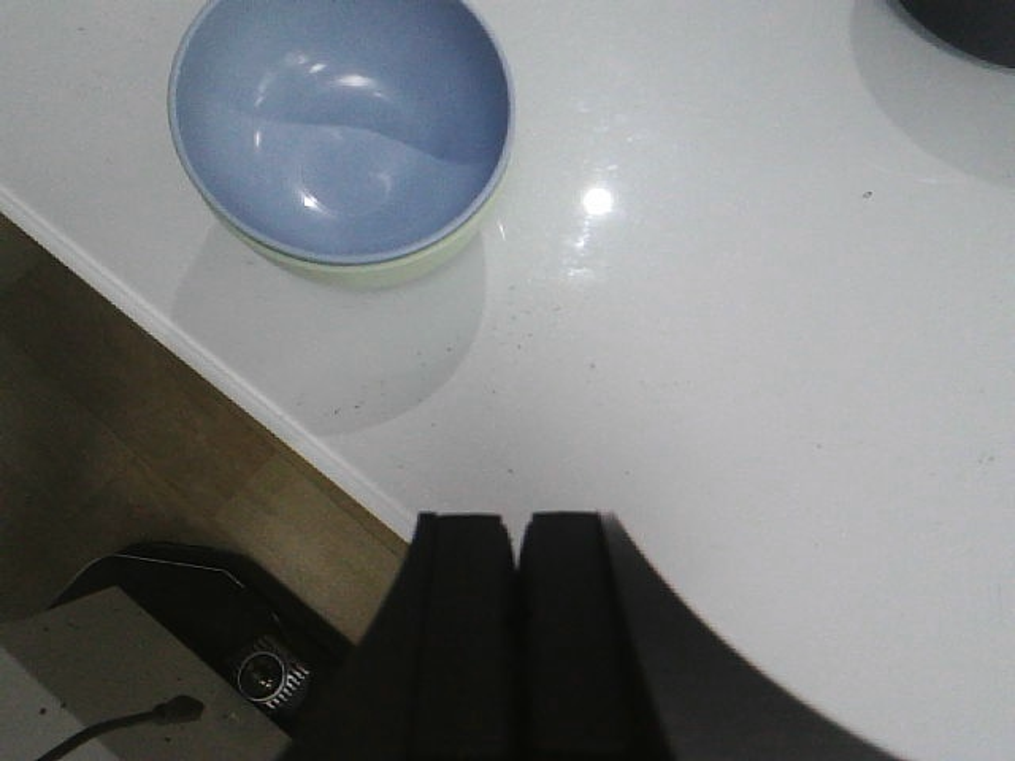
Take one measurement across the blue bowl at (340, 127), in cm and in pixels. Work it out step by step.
Real span ≈ 13.2 cm
Edges: (172, 133), (508, 133)
Span in pixels = 508 - 172 = 336 px
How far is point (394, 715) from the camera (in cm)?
7.3
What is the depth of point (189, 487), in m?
1.113
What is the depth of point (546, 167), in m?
0.392
